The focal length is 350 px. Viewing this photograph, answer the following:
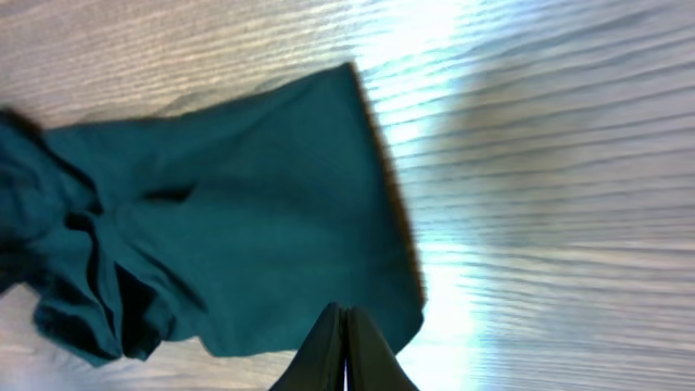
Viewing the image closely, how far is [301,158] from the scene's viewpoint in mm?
235

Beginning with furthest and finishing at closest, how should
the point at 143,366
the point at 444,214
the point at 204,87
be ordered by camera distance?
the point at 143,366 > the point at 204,87 > the point at 444,214

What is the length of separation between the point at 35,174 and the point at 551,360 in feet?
1.50

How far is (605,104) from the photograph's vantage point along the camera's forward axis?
0.583 feet

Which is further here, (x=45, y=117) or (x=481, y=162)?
(x=45, y=117)

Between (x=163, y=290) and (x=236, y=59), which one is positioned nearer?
(x=236, y=59)

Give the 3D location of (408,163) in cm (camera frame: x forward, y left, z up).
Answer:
(22.1, -4.1, 1.9)

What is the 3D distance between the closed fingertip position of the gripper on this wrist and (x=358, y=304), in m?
0.17

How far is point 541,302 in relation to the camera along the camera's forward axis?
0.743 feet

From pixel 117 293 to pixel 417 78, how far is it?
1.082 ft

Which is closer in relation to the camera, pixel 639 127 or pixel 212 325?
pixel 639 127

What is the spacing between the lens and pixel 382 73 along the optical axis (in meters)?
0.21

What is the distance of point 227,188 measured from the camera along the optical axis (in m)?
0.26

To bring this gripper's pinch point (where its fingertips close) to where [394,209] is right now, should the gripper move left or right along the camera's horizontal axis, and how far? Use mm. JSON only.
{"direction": "right", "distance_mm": 34}

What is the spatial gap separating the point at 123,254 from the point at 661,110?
39.7 cm

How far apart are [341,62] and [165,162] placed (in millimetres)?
160

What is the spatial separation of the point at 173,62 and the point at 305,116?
0.11 m

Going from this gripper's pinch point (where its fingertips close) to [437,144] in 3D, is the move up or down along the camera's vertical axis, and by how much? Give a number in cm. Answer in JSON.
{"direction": "up", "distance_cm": 6.4}

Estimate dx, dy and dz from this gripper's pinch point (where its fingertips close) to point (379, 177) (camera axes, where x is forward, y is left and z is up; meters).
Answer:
(0.133, -0.023, 0.045)

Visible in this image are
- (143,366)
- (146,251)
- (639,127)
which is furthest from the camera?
(143,366)

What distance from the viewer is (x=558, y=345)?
233mm

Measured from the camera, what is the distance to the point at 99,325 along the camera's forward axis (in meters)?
0.36

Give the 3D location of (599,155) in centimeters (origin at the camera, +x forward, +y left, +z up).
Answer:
(18.6, -13.7, 2.0)

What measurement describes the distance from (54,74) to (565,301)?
41.8 cm

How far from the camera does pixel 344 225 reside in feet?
0.80

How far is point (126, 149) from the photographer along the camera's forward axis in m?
0.28

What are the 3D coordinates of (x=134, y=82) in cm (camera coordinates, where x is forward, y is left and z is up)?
(26.4, 15.9, 8.5)
